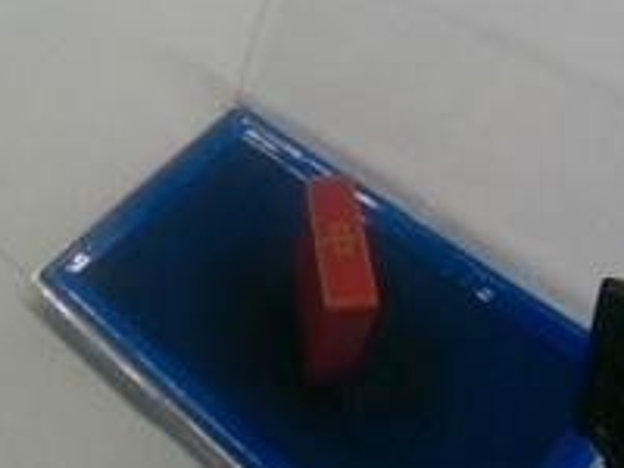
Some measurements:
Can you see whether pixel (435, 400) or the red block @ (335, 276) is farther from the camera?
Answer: Pixel (435, 400)
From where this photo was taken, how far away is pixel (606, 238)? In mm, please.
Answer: Roughly 220 millimetres
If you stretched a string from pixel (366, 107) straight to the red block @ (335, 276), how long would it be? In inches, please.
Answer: Roughly 4.6 inches
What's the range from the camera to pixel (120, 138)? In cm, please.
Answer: Roughly 22.5 centimetres
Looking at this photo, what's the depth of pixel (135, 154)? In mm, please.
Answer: Roughly 221 millimetres
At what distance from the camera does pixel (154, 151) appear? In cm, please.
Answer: Roughly 22.3 centimetres
